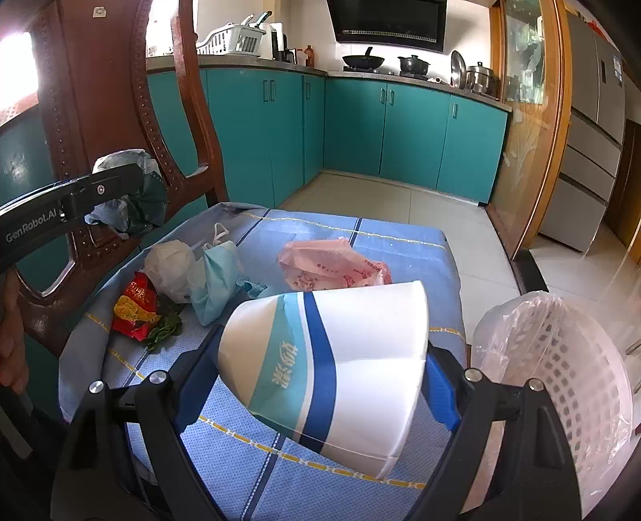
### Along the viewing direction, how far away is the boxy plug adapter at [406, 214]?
no boxy plug adapter in this image

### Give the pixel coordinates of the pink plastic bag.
[329, 268]

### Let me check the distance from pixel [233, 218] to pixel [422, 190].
1580 mm

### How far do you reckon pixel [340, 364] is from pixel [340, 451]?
37 mm

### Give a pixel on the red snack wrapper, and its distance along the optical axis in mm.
[134, 306], 229 mm

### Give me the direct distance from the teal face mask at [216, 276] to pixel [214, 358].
148 mm

